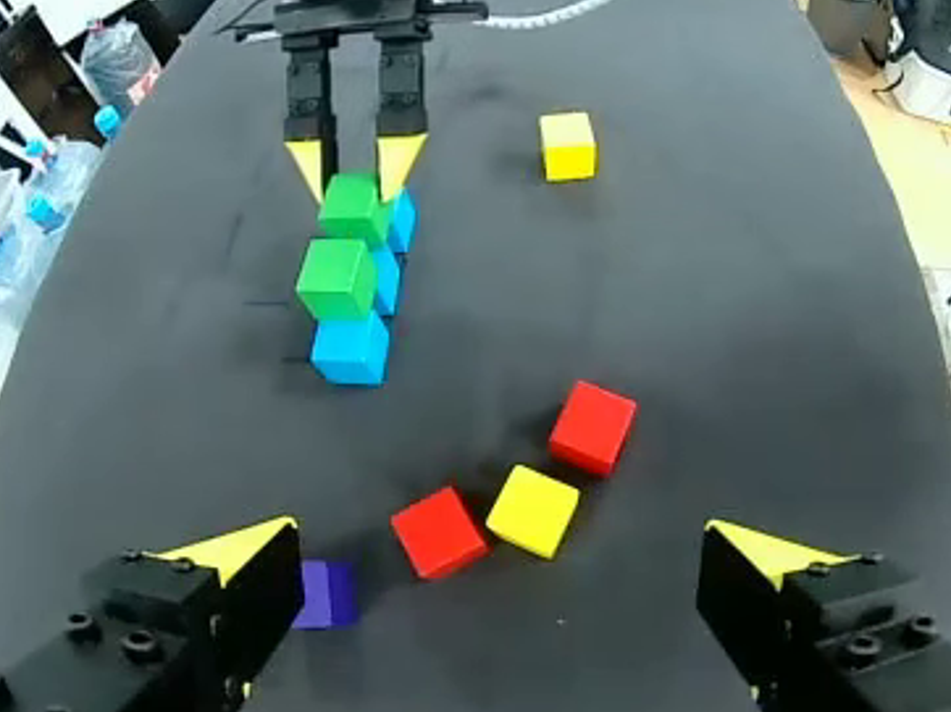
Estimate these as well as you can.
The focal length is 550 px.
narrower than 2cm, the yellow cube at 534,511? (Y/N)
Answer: N
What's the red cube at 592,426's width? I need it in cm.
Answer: 3
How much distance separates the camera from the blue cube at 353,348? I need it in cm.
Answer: 27
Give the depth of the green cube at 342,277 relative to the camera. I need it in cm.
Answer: 25
